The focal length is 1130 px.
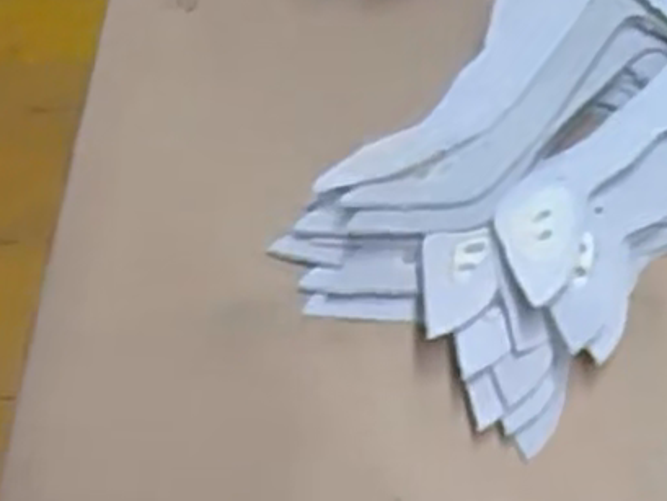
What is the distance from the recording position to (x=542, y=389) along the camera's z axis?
0.956ft

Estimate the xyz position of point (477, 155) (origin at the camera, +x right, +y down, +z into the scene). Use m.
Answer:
(0.041, -0.027, 0.320)

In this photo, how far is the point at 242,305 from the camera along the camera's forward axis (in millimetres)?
326

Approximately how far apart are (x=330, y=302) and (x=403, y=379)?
3.3cm

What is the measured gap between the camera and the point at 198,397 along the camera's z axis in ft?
1.027

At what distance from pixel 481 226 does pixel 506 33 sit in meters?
0.066

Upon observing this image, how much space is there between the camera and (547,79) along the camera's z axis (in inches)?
12.98

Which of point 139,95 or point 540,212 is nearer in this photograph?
point 540,212

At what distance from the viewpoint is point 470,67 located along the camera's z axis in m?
0.341

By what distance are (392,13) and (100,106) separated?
103 mm

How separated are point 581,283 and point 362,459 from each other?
0.245 feet

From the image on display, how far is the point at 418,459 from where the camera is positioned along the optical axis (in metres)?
0.295

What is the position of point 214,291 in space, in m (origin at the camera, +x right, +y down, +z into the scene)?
(-0.033, 0.012, 0.331)

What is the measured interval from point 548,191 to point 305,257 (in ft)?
0.242

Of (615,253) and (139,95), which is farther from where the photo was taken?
(139,95)

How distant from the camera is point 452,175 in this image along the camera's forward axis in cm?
31.7

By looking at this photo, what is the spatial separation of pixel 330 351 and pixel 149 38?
0.470ft

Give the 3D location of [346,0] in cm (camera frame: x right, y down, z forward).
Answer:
(0.5, -8.8, 40.5)

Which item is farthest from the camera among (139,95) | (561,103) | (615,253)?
(139,95)

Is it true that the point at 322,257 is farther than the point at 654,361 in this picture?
Yes

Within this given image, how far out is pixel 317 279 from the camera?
0.327 metres

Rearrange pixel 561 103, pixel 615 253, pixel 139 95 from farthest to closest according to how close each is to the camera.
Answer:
pixel 139 95
pixel 561 103
pixel 615 253

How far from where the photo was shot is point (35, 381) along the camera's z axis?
1.020 ft
